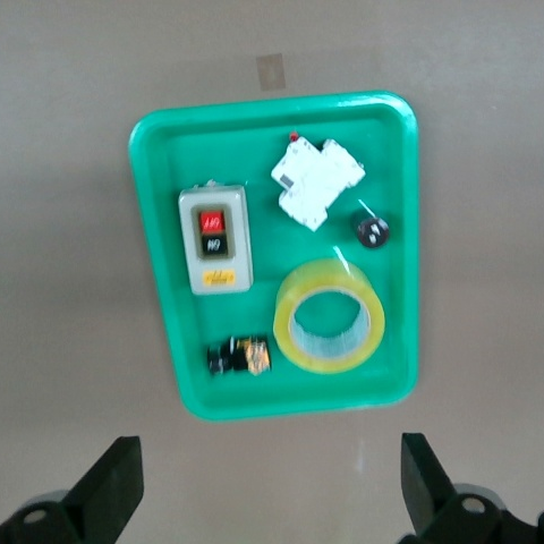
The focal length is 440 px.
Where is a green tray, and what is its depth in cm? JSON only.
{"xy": [228, 144], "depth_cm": 42.4}
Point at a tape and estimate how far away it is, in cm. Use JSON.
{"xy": [341, 351], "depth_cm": 46.8}
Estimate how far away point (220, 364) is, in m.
0.474
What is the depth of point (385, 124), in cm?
41.3
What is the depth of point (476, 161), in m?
0.437
